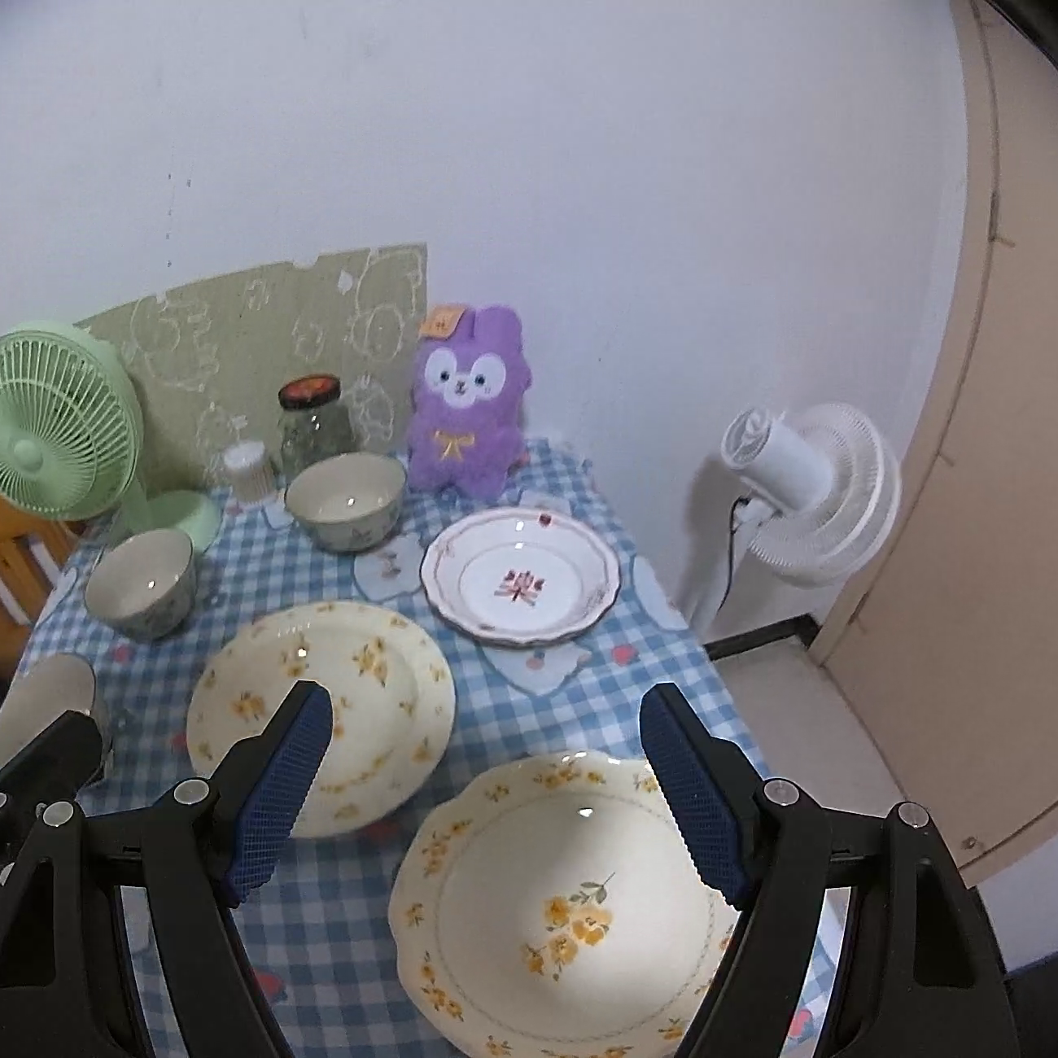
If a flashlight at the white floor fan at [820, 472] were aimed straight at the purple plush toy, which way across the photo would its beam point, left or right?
left

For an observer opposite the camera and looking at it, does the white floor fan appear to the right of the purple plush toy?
no

